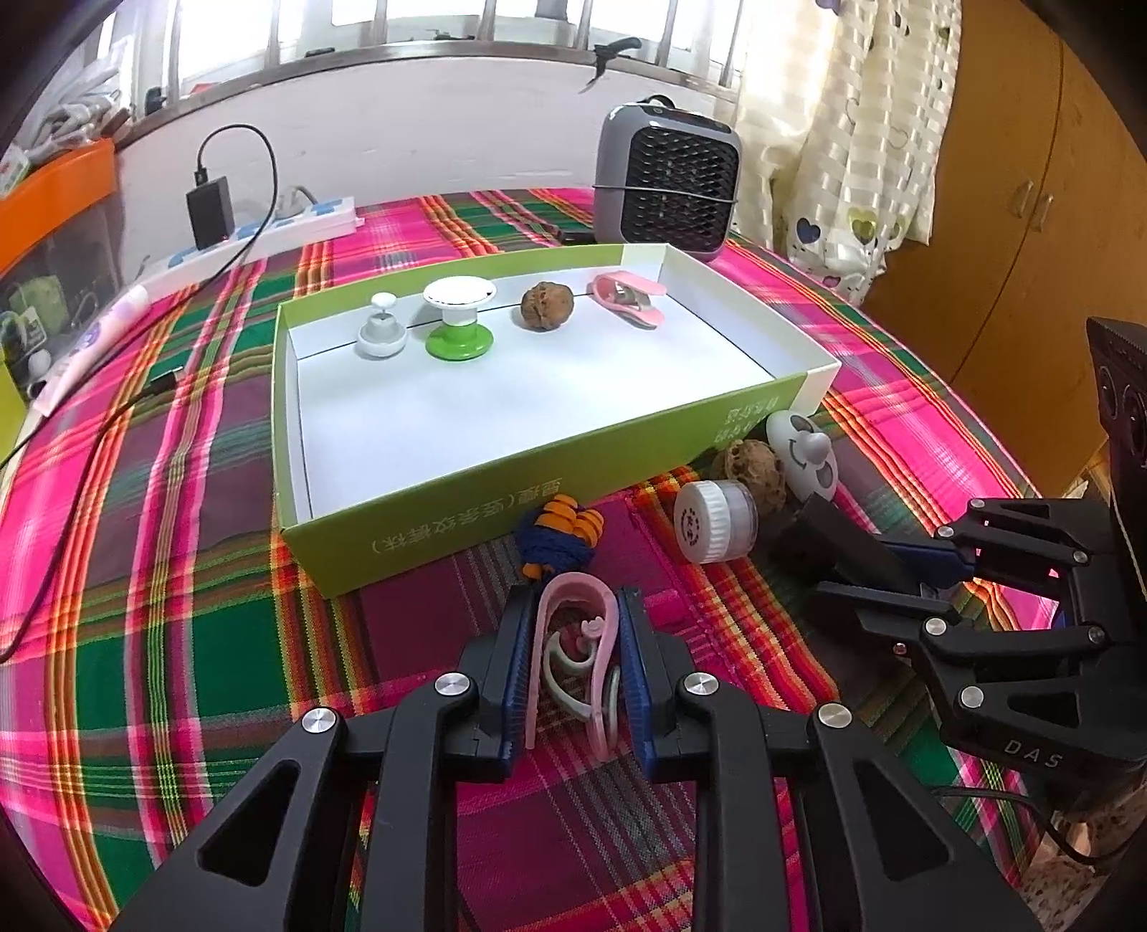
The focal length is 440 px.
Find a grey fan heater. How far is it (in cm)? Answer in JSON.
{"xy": [667, 163], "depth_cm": 25.2}
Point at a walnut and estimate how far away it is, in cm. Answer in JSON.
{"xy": [547, 305], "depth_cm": 20.9}
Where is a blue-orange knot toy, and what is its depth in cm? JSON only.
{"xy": [559, 535], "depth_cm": 12.8}
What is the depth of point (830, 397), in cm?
22.9
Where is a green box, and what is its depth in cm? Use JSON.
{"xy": [412, 457], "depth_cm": 15.8}
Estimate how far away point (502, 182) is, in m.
0.50
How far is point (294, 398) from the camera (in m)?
0.16
